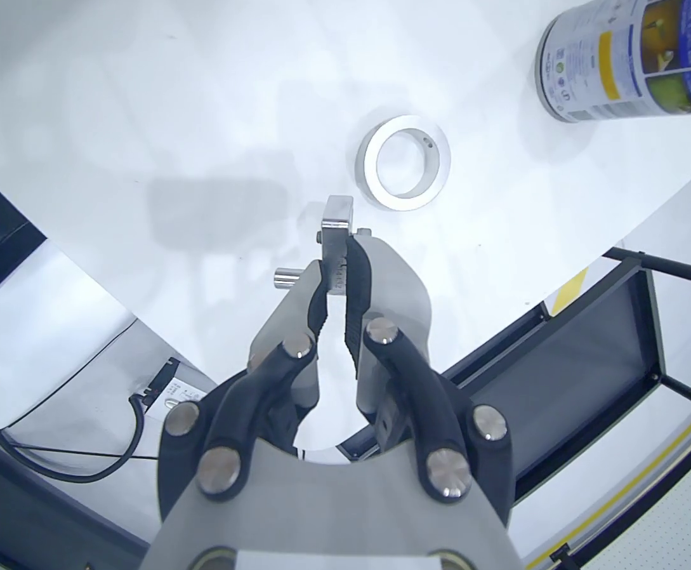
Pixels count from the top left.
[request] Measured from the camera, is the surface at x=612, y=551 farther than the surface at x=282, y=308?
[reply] yes
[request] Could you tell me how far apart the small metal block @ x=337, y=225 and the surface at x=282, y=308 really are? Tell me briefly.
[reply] That's roughly 3.8 centimeters.
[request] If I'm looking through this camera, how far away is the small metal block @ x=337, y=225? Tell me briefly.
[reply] It's 11.6 centimeters away.
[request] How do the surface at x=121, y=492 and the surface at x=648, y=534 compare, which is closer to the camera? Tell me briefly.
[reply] The surface at x=121, y=492 is in front.
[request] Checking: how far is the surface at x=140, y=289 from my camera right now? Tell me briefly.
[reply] Depth: 16.8 centimeters.
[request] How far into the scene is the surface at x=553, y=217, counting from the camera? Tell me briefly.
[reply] 20.4 centimeters, roughly.
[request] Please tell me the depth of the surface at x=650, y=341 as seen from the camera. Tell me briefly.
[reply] About 63.1 centimeters from the camera.
